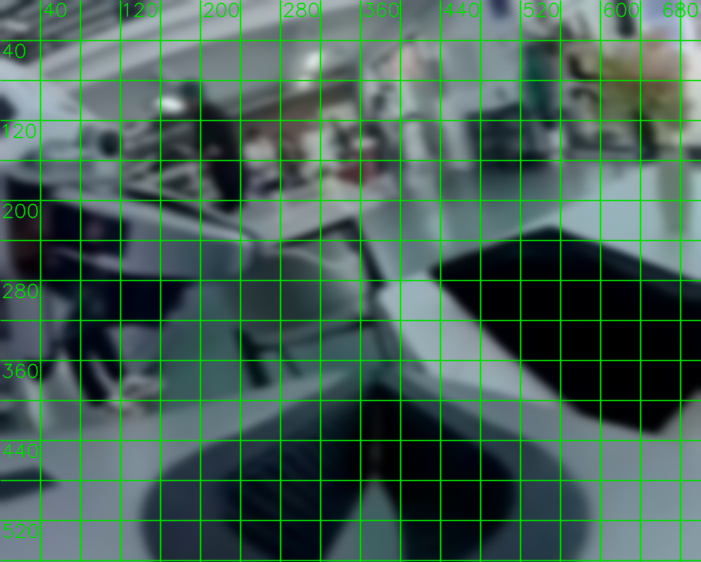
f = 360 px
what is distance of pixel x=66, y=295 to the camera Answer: 0.18 metres.
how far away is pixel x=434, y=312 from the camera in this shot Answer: 0.51 metres.
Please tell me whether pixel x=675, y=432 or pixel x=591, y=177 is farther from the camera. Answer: Pixel x=591, y=177.
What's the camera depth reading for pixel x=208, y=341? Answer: 2.46 metres.
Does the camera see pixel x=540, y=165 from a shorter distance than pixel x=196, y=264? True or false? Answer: False.
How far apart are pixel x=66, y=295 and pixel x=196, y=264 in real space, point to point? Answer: 0.08 metres.
